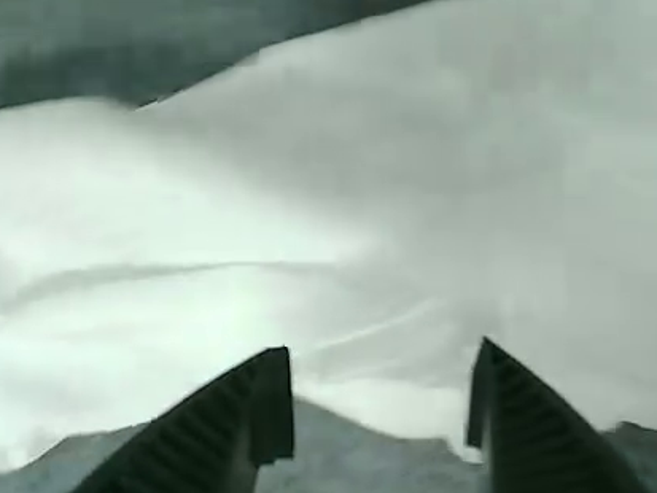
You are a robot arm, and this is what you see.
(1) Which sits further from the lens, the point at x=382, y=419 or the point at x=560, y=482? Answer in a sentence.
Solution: The more distant is the point at x=382, y=419.
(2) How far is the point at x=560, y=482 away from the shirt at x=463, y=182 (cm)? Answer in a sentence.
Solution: My estimate is 11.5 cm.
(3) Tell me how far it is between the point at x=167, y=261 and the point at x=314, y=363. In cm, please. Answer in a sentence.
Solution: The distance is about 5.2 cm.
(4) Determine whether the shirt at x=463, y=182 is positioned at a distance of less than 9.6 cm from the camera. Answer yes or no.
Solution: No.
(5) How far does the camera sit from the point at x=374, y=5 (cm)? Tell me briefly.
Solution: Roughly 18.5 cm.
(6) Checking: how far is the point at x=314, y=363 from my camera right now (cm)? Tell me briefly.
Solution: Estimated at 21.3 cm.
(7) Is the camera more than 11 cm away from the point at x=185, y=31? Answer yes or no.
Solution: Yes.
